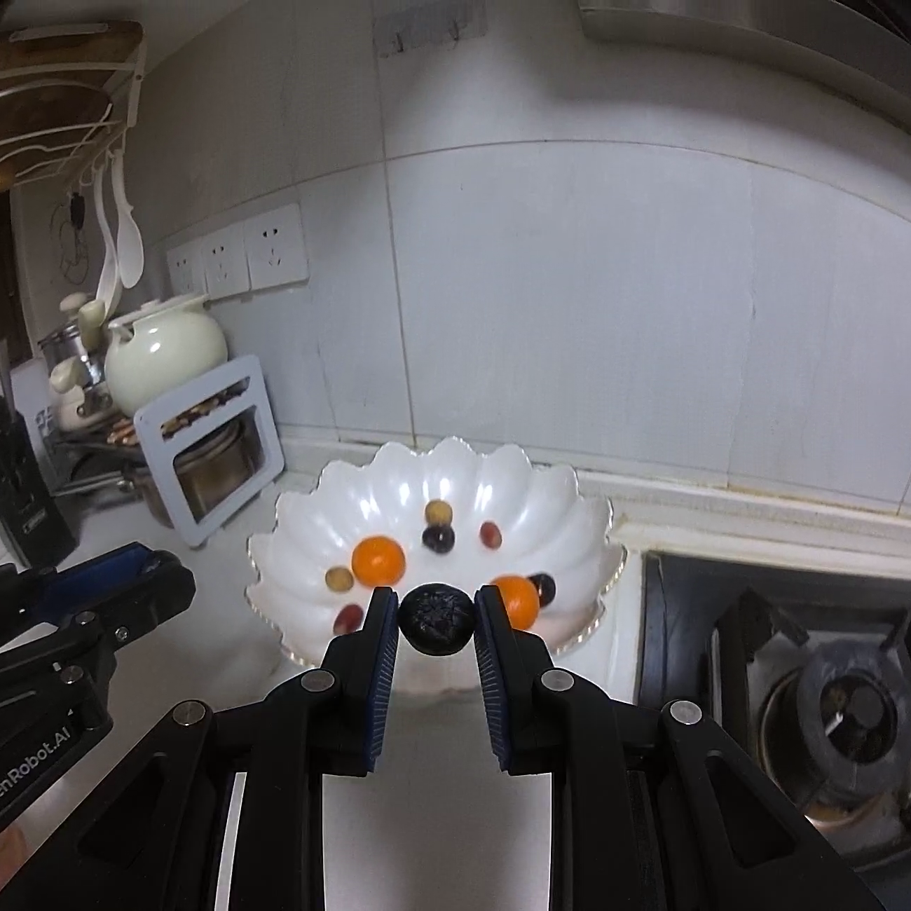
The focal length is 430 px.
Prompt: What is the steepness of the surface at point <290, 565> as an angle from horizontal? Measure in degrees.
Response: 55

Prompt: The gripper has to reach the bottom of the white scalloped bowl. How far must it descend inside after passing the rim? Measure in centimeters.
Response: 6.0

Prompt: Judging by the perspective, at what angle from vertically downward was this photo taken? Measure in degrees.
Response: 62

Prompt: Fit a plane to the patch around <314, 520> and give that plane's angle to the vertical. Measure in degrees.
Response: 39

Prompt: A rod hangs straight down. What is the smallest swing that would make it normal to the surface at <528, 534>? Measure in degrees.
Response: 32

